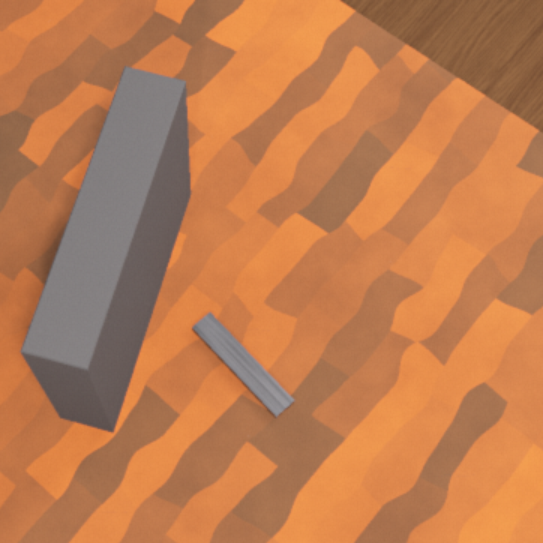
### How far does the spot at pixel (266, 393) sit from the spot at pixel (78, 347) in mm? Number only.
167

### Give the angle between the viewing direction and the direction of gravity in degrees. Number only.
24

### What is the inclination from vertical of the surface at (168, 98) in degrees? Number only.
89

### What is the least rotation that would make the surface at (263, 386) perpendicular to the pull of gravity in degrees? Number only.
1

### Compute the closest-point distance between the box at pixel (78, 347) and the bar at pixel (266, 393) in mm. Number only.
29

